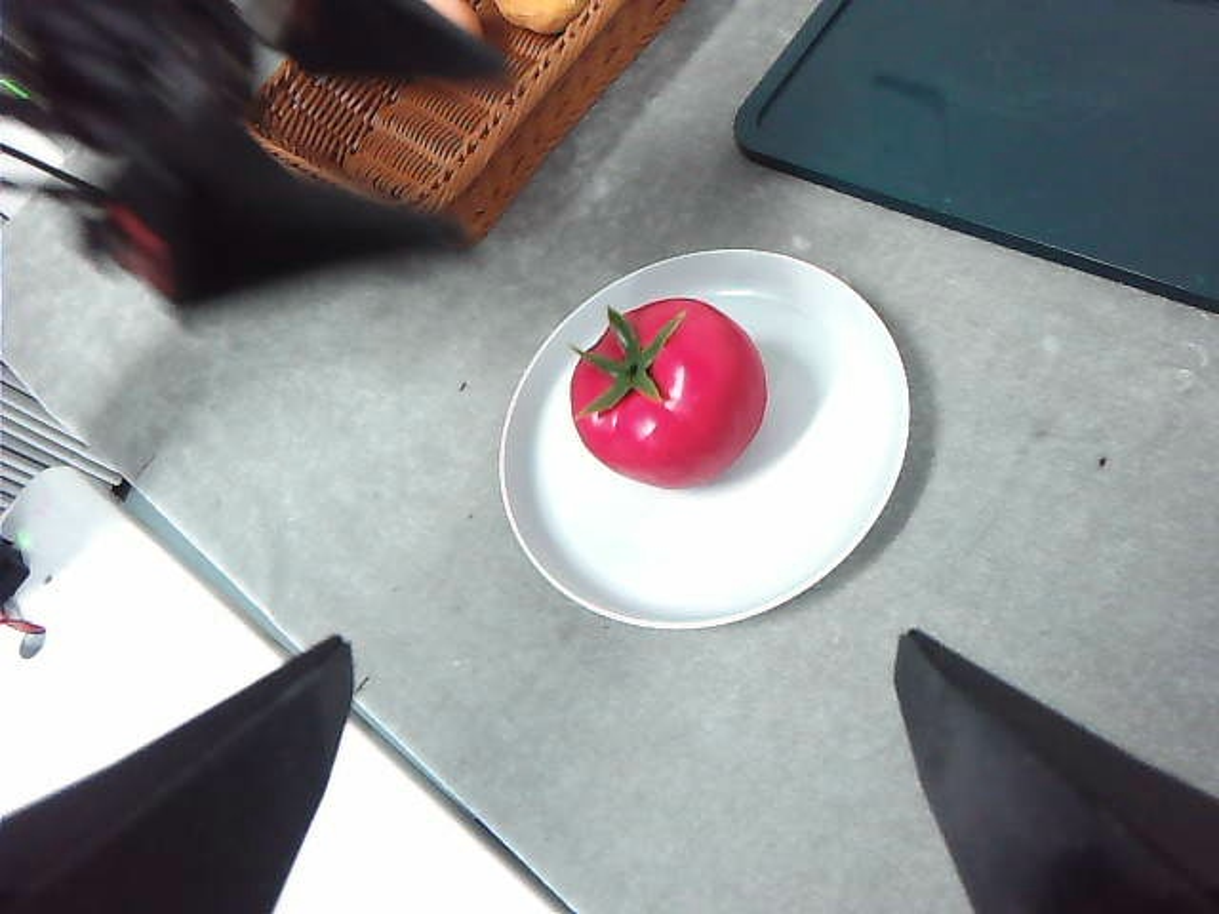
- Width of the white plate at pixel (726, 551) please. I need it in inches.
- 7.2 inches
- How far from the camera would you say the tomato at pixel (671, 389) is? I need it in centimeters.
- 33.2 centimeters
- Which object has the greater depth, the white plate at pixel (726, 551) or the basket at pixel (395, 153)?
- the basket
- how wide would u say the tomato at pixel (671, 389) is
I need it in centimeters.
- 8.1 centimeters
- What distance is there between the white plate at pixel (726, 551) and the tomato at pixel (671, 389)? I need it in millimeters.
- 78 millimeters
